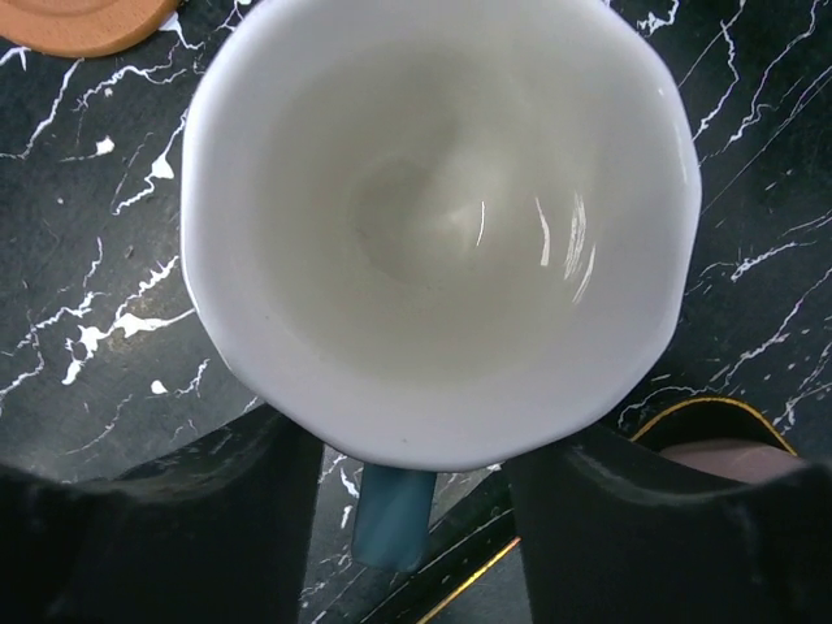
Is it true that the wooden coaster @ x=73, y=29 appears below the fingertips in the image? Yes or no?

No.

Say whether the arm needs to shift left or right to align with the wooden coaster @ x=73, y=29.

left

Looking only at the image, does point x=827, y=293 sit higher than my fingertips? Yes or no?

Yes.

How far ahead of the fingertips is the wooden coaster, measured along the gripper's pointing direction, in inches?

3.9

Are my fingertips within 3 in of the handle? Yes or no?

Yes.

